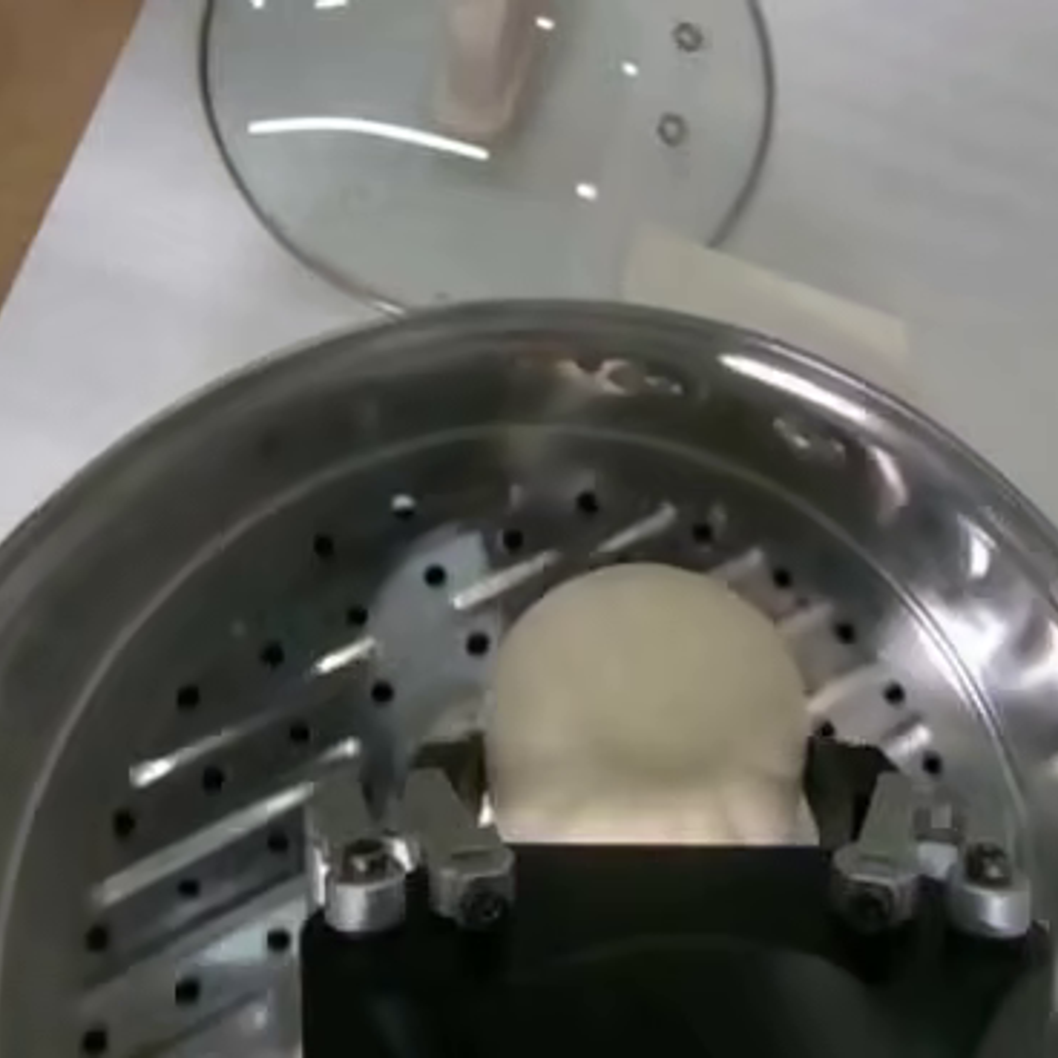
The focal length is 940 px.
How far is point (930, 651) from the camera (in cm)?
27.9
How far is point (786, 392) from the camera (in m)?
0.244
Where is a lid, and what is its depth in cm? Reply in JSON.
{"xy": [619, 171], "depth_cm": 47.0}
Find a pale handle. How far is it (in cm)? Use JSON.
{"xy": [493, 53], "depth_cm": 47.5}
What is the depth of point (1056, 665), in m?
0.224
